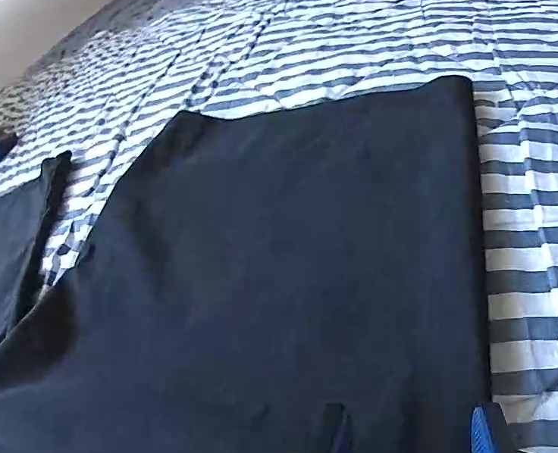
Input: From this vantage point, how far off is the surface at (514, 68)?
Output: around 26.2 centimetres
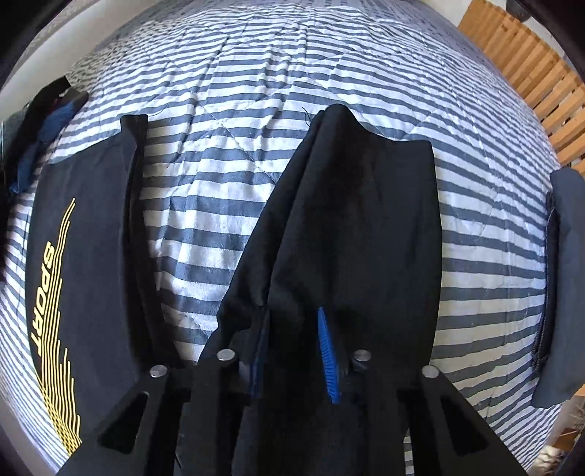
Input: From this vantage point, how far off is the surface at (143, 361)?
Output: around 10.0 centimetres
